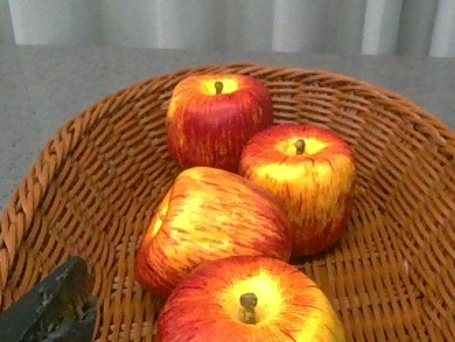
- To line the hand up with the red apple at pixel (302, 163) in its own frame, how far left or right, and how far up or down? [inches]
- Shift 0.5 in right and 3.2 in down.
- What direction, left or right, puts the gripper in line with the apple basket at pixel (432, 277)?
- Going by the photo, right.
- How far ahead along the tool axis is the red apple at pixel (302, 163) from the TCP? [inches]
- Around 6.5 in forward.
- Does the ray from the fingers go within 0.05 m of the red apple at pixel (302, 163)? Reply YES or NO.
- NO
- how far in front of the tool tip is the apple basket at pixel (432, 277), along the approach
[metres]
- Approx. 0.134 m.
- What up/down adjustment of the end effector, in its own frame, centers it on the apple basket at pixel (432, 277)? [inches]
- It's 5.1 in down.
